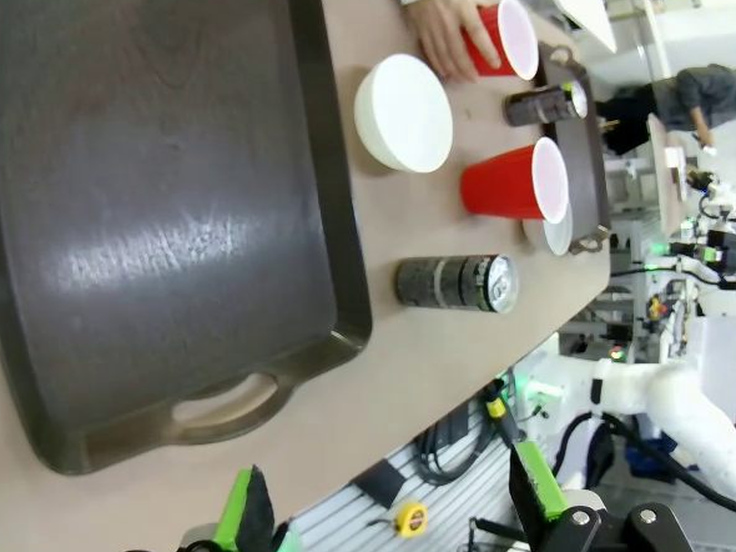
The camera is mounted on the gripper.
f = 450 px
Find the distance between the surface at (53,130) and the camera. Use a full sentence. Seen from the camera, the surface at (53,130) lies at a depth of 225 millimetres.
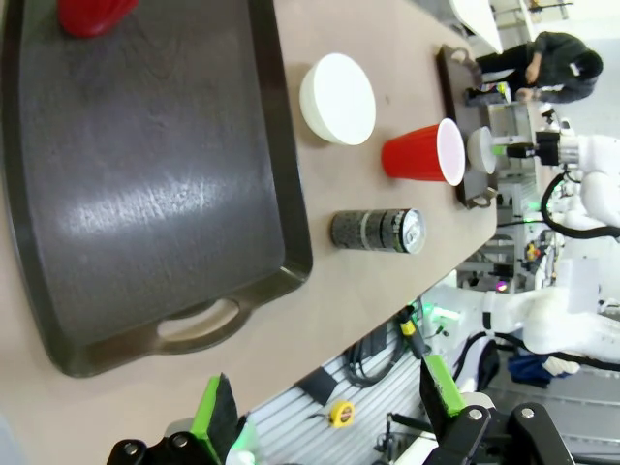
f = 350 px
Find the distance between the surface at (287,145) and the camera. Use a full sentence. Seen from the camera, the surface at (287,145) lies at a depth of 368 millimetres.
